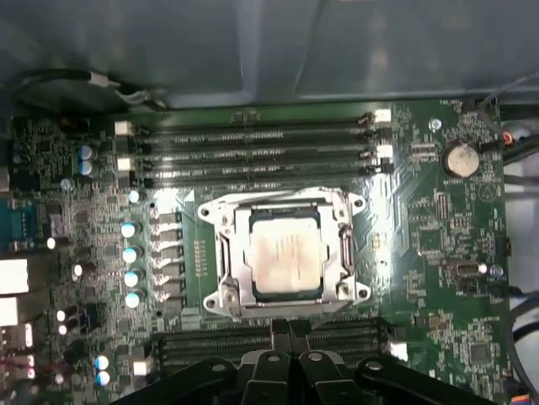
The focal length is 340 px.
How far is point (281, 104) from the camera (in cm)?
20.5
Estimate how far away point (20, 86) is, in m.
0.14
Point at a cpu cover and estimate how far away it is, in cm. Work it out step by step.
Pixel: (285, 204)
Opposite edges: (216, 257), (352, 248)
Size in the image = √((352 - 216)² + (257 - 248)²) = 136 px
True size ≈ 8.1 cm
Distance = focal length × true size / size in the image = 340 × 8.1 / 136 = 20.2 cm
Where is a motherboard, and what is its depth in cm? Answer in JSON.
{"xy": [438, 278], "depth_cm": 21.0}
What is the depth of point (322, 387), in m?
0.09
